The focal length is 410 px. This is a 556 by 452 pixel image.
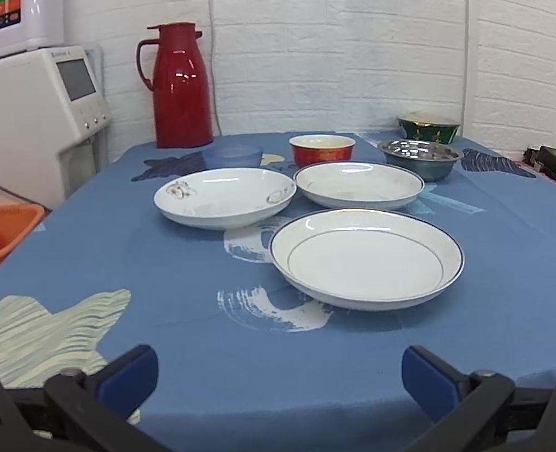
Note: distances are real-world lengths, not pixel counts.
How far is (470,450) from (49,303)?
381 millimetres

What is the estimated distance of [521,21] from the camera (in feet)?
3.096

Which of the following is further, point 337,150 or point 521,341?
point 337,150

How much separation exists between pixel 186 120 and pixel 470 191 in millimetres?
627

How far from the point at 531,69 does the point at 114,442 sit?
52.41 inches

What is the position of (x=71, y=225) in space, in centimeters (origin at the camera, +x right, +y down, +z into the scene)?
(-28.5, -0.4, 51.6)

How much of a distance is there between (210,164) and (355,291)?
1.586ft

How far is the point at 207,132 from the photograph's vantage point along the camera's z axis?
953mm

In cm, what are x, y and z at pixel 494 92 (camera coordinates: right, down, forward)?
(62.0, -39.6, 103.0)

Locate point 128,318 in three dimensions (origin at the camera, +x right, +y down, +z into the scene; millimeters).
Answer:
(-127, 76, 325)

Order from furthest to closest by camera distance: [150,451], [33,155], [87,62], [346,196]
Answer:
[87,62], [33,155], [346,196], [150,451]

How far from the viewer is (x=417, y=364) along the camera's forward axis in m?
0.125

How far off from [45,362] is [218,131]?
847mm

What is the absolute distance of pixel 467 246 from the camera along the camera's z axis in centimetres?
42.9

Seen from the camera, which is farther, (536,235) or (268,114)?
(268,114)

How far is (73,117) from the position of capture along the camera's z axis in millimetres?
773

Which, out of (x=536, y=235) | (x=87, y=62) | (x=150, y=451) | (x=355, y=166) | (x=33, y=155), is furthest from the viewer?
(x=87, y=62)

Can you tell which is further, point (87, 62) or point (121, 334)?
point (87, 62)

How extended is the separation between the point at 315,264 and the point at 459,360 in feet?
0.553

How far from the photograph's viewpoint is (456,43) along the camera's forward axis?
0.975 metres

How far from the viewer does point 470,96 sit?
3.383 feet

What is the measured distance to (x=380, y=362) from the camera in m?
0.272

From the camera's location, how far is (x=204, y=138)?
945 millimetres
